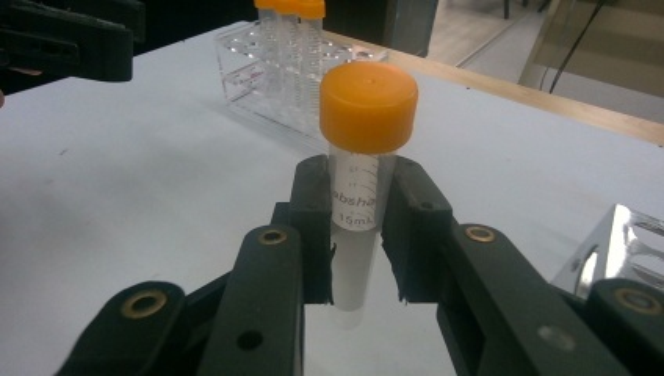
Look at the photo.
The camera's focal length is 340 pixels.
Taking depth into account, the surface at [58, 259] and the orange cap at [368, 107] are 25.9 cm apart.
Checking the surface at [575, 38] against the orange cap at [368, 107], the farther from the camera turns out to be the surface at [575, 38].
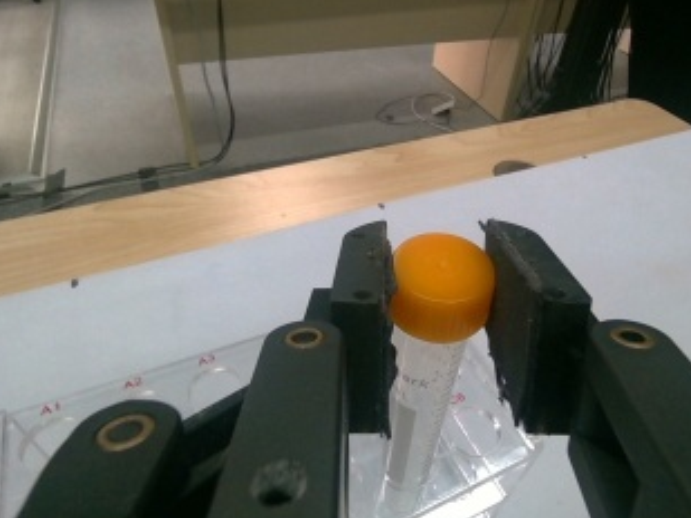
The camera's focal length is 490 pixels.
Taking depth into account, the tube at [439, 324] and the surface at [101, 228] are 33.6 cm apart.
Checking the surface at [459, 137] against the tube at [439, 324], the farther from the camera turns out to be the surface at [459, 137].
